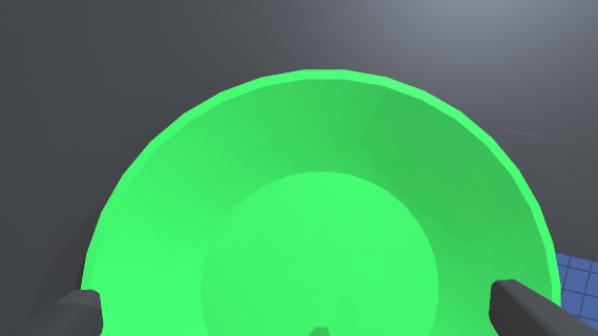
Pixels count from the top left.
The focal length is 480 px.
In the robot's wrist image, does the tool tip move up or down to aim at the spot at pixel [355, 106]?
up
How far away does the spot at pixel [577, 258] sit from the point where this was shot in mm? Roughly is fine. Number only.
180
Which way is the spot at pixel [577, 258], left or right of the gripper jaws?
right
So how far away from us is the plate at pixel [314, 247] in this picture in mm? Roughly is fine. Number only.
171
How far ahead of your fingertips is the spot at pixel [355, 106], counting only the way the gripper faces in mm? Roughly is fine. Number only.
65
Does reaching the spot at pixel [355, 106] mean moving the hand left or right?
right
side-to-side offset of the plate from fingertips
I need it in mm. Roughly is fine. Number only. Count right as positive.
7
